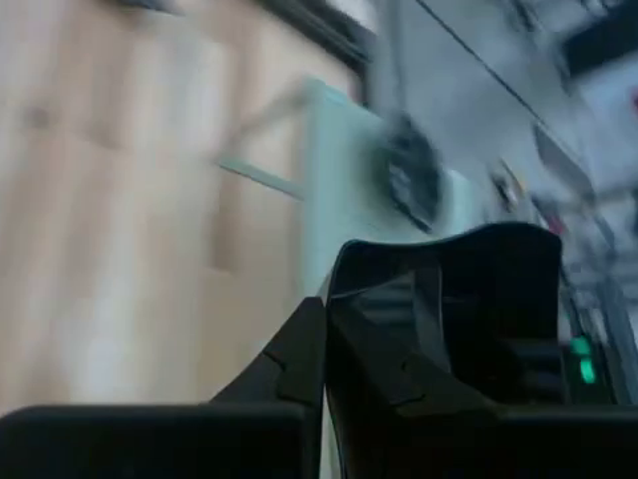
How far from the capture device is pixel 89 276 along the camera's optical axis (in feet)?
1.063

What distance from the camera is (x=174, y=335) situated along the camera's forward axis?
35.7 centimetres

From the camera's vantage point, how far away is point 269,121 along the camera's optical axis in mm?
513

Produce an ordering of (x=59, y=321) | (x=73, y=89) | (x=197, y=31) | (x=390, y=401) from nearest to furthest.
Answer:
(x=390, y=401) < (x=59, y=321) < (x=73, y=89) < (x=197, y=31)

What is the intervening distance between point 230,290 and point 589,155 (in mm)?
3763

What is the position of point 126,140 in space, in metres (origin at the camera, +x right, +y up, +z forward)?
(-0.175, 0.090, 0.379)

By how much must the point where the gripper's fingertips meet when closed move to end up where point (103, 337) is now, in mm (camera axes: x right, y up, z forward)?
(-168, -55, 209)

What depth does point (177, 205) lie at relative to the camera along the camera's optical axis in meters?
0.396

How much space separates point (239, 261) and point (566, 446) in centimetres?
40.1

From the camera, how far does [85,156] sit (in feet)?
1.146

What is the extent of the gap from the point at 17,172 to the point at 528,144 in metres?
3.004

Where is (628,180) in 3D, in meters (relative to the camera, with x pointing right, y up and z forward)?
(2.088, 0.401, 3.087)

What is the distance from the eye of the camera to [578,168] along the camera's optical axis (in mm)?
3318

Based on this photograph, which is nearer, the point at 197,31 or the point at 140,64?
the point at 140,64

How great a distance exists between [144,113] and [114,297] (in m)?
0.180

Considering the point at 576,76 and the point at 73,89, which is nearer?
the point at 73,89

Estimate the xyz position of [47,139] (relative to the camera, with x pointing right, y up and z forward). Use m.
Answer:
(-0.220, 0.081, 0.332)

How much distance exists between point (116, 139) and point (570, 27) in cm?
467.2

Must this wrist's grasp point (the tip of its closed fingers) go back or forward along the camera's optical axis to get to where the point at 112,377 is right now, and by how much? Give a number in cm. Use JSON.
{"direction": "forward", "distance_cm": 20.5}

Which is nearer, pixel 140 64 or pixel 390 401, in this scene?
pixel 390 401

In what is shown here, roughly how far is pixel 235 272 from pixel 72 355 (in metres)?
0.164

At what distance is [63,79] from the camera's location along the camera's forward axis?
1.164ft

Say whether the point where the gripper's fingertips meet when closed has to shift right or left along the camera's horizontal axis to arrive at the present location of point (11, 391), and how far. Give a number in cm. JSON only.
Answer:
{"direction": "left", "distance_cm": 20.7}

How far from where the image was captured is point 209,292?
393mm

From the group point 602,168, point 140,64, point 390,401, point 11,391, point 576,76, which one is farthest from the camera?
point 576,76

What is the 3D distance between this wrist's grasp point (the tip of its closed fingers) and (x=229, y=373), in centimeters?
30.2

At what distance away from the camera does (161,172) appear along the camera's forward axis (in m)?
0.394
